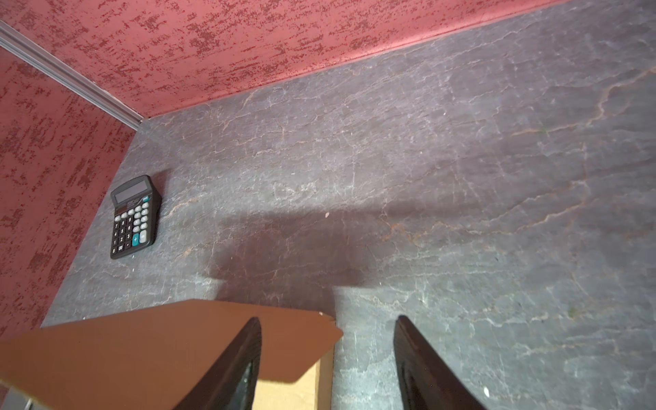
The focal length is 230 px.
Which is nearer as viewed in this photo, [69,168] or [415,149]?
[415,149]

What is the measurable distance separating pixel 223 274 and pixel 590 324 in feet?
1.376

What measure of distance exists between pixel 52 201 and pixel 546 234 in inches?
37.98

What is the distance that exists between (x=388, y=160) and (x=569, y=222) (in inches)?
7.58

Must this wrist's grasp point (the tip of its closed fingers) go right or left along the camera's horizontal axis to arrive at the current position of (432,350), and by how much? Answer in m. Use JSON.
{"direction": "right", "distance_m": 0.036}

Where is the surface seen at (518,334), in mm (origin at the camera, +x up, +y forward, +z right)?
(-115, 208, 176)

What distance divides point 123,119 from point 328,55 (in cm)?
66.8

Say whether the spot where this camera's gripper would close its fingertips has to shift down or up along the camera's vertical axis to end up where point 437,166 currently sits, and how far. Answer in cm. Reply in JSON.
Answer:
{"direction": "up", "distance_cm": 8.9}

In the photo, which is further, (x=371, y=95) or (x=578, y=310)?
(x=371, y=95)

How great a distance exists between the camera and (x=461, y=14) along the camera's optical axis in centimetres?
36.2

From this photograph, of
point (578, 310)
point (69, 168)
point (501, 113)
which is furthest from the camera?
point (69, 168)

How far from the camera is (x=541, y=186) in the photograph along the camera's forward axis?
0.794 ft

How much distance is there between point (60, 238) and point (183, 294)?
19.19 inches

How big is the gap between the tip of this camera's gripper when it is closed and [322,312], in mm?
198

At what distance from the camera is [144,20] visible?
444mm

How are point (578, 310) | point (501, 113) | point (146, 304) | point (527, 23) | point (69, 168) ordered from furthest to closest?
point (69, 168) → point (146, 304) → point (527, 23) → point (501, 113) → point (578, 310)

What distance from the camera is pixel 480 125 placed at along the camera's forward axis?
29.1 cm

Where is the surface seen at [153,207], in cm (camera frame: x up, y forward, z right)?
(-1.6, 47.8, -35.4)

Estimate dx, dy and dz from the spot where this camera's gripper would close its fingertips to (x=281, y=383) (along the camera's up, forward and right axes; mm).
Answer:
(-47, 36, -23)

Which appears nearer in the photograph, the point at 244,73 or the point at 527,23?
the point at 527,23

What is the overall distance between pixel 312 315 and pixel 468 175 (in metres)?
0.240

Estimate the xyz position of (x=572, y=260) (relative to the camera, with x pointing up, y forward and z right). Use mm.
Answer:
(-53, 212, 229)

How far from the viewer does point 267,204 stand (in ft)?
1.254

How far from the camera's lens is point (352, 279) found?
0.928 feet

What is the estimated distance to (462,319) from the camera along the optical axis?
22.8cm

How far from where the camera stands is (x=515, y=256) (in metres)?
0.229

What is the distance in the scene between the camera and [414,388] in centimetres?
7.7
